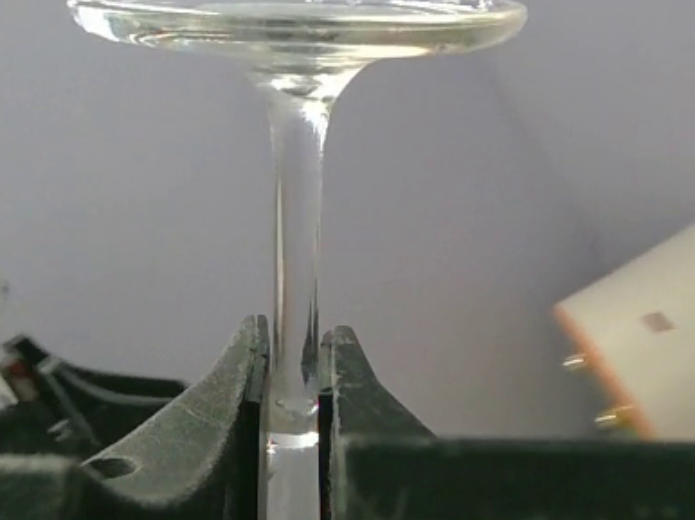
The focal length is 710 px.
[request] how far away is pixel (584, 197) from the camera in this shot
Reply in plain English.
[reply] 873 mm.
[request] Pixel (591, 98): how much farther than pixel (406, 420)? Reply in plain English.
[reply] Approximately 652 mm.
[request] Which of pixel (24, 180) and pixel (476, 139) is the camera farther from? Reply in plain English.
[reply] The farther one is pixel (476, 139).
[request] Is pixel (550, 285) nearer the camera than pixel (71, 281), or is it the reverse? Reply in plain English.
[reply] It looks like pixel (71, 281) is nearer.
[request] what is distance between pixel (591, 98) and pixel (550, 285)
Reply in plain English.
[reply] Estimated: 242 mm.
